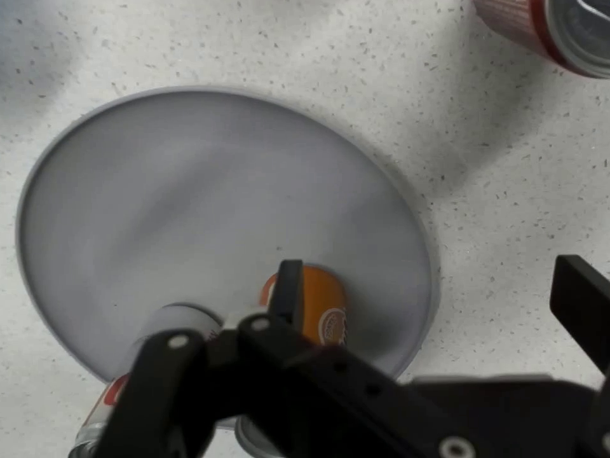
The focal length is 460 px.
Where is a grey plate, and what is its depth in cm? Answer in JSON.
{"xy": [194, 186], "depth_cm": 27.7}
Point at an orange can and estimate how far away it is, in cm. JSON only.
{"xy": [324, 323], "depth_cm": 26.1}
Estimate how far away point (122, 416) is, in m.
0.083
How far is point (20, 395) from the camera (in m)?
0.380
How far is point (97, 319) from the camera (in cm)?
32.9
